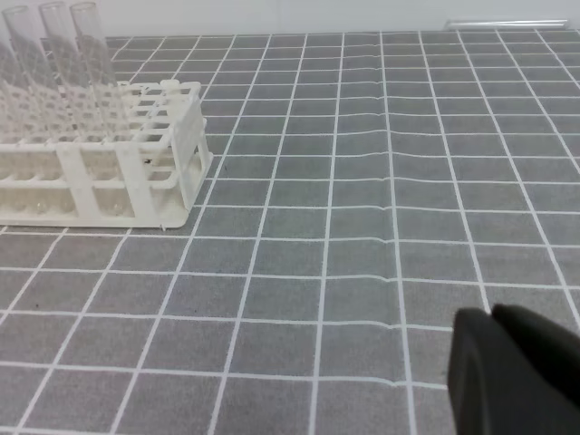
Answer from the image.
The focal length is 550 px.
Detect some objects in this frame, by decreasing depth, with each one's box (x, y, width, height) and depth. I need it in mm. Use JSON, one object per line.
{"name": "white test tube rack", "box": [0, 81, 213, 147], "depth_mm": 390}
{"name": "clear glass test tube", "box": [0, 33, 48, 107], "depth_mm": 384}
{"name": "clear glass test tube", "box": [71, 2, 59, 138], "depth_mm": 353}
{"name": "clear glass test tube", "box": [3, 5, 69, 135], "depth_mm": 352}
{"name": "clear glass test tube", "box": [39, 2, 65, 138], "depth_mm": 337}

